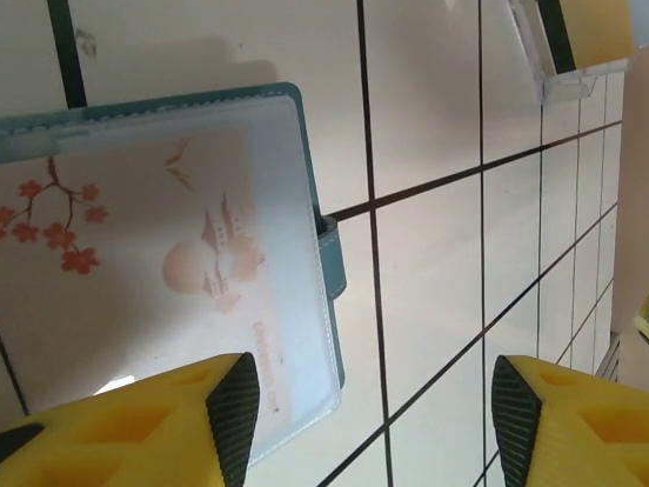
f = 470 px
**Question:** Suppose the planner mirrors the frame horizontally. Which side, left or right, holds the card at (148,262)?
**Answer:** Right.

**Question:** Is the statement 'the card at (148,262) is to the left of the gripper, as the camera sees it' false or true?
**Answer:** True.

